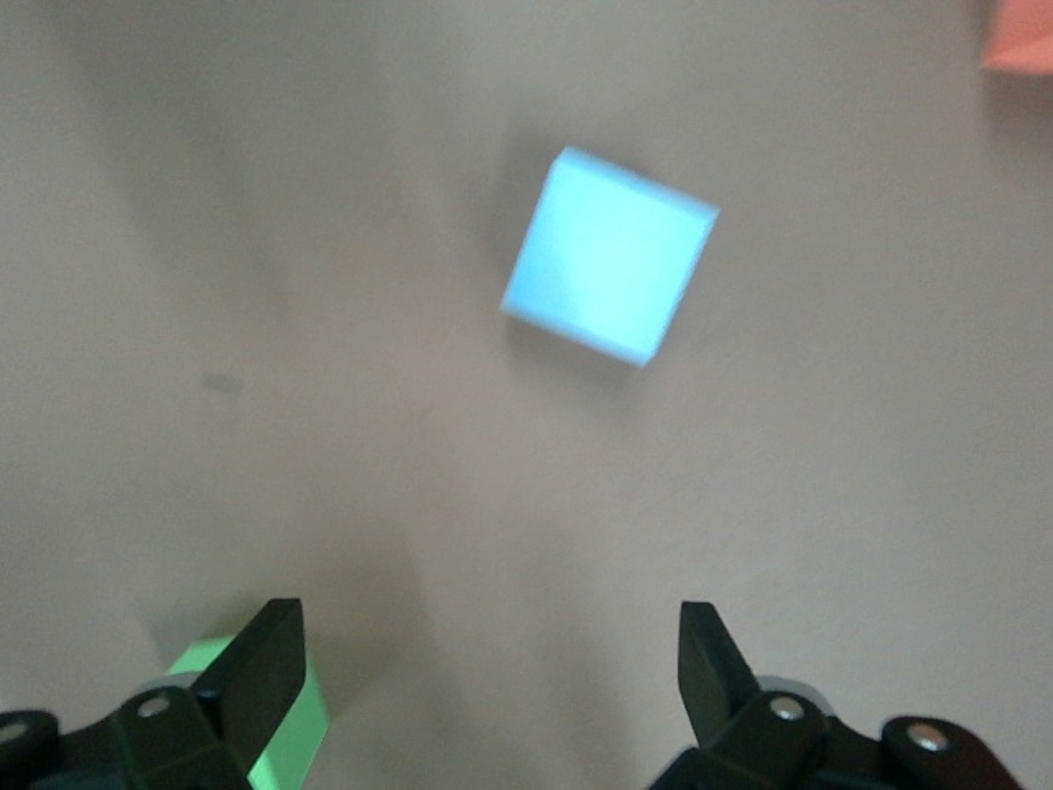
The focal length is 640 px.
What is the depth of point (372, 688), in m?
0.338
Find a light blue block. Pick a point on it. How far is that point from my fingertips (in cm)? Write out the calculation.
Where the fingertips would meet: pixel (491, 643), depth ≈ 16.4 cm
Light blue block: pixel (609, 255), depth ≈ 23.3 cm
Ahead = object depth - fingertip depth = 23.3 - 16.4 = 6.9 cm
Right of the fingertips ≈ 3.9 cm
Down from the fingertips ≈ -11.6 cm
Distance = √(ahead² + right² + down²) = √(6.9² + 3.9² + (-11.6)²) = 14.0 cm
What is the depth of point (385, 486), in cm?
31.5
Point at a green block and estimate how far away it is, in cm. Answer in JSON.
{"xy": [296, 741], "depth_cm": 30.5}
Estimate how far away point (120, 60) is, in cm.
27.3
